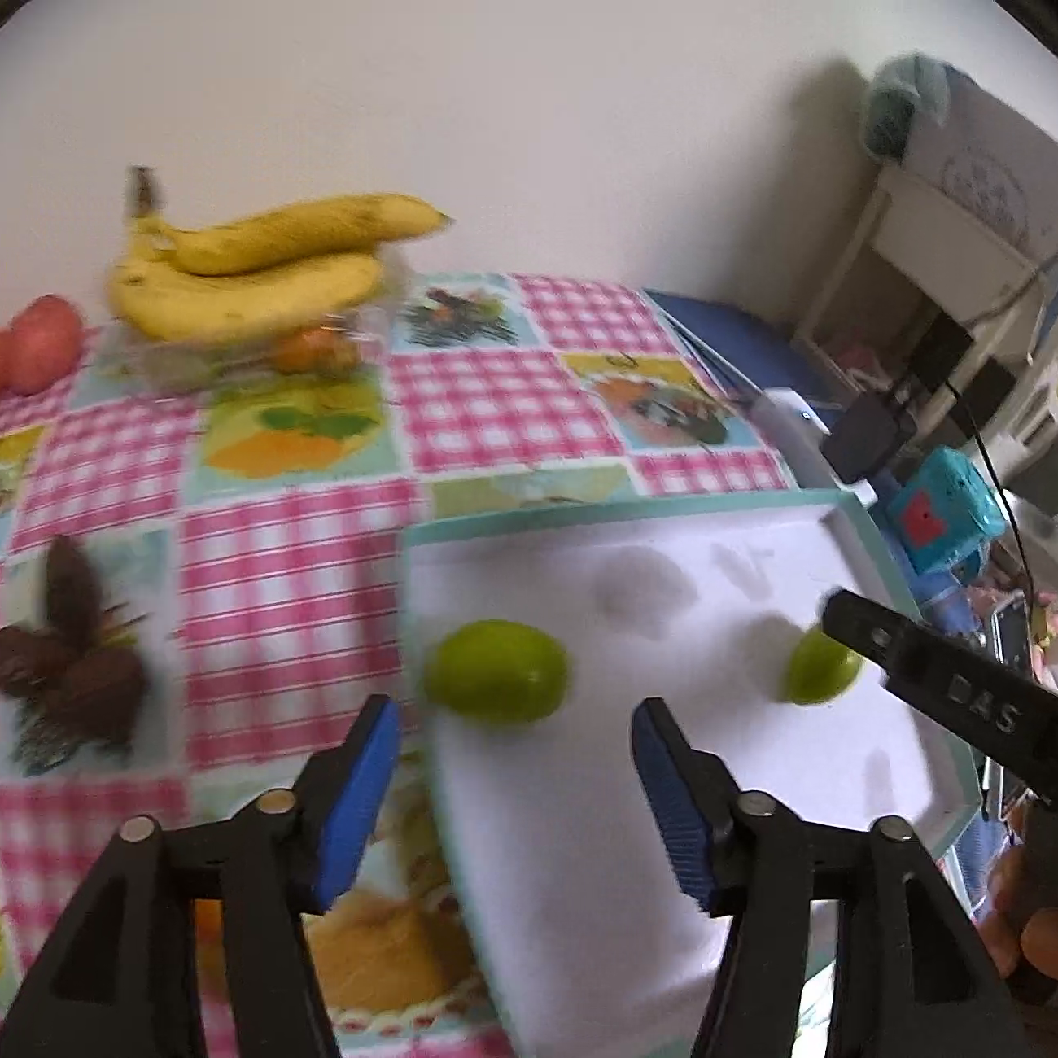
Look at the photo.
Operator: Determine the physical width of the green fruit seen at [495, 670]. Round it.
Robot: 5 cm
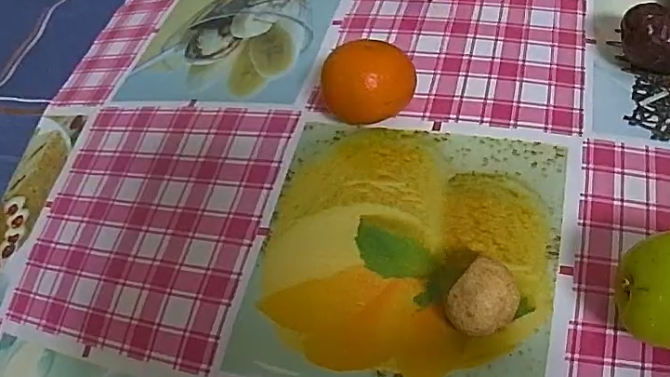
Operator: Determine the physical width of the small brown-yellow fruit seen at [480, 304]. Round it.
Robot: 2 cm
